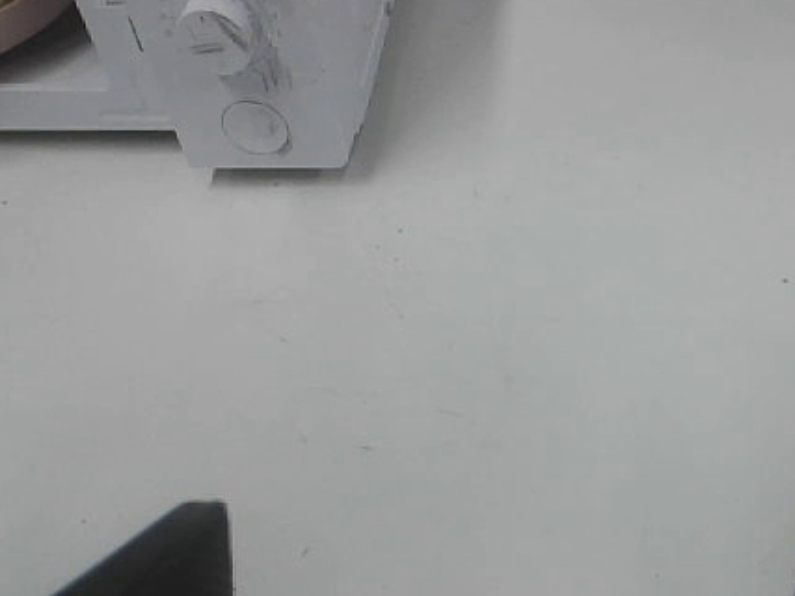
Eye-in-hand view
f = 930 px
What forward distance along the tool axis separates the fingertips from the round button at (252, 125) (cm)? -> Approx. 41.5 centimetres.
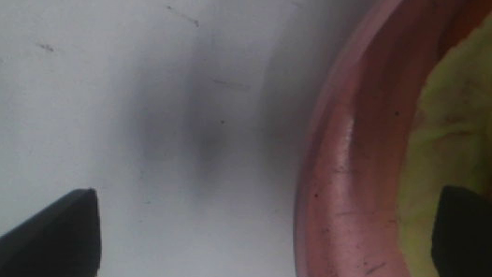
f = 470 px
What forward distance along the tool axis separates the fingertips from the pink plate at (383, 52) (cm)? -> Approx. 3.6 centimetres.
